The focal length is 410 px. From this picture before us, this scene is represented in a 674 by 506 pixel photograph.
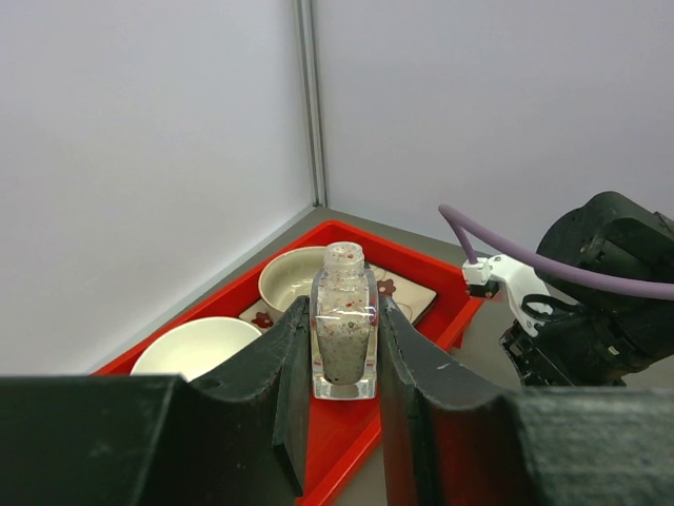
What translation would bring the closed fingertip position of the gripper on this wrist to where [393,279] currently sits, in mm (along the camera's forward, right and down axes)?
(478, 77, 21)

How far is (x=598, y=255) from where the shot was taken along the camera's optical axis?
0.253 metres

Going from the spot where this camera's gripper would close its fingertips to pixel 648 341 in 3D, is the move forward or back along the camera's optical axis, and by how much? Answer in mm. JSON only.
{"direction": "forward", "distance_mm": 125}

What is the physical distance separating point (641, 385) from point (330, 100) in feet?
2.215

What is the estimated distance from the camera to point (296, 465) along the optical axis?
10.3cm

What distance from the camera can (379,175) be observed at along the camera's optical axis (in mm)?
822

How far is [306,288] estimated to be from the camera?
24.33 inches

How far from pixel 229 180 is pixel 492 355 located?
50.5 centimetres

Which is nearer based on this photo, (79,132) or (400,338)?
(400,338)

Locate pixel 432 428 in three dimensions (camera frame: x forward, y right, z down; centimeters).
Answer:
(5.3, 1.2, 2.3)

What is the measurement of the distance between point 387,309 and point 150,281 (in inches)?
23.34

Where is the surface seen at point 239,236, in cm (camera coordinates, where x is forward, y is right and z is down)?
(77.6, -19.4, -3.2)

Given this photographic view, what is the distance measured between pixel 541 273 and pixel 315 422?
321 mm

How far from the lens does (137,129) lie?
0.547m

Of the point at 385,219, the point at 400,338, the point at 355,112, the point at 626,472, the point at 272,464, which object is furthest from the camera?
the point at 385,219

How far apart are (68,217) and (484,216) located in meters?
0.640

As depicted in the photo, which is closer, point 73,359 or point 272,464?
point 272,464

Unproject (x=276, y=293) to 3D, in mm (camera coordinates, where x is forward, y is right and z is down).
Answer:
(583, -93, 56)

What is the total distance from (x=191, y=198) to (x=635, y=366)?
23.83 inches

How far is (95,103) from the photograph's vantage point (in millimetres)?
493

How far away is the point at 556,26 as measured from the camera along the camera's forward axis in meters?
0.545

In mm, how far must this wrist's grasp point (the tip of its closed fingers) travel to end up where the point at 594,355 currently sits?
250

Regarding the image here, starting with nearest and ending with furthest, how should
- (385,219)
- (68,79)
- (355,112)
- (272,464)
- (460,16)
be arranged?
(272,464), (68,79), (460,16), (355,112), (385,219)

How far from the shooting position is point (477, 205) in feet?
2.411

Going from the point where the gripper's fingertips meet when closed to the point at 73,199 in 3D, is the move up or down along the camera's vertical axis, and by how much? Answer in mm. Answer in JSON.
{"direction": "up", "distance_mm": 86}

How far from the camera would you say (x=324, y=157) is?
2.888 feet
